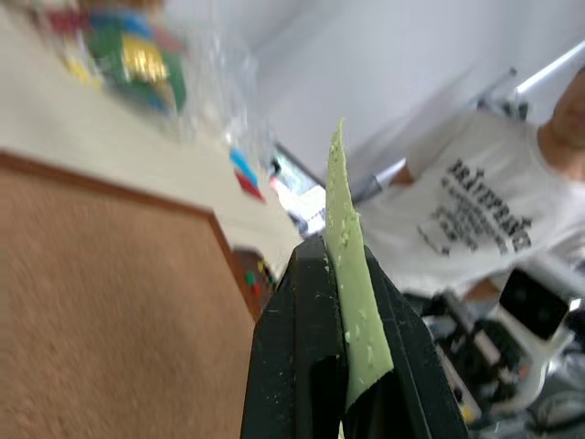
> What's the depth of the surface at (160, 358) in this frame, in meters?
0.244 meters
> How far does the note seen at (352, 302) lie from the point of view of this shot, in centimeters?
6.7 centimeters
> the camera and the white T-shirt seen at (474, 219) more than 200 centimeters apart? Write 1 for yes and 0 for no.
0
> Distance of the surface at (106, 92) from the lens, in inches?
15.3 inches
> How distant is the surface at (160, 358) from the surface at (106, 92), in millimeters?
296 millimeters
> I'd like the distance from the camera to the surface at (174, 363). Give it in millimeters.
252 millimeters
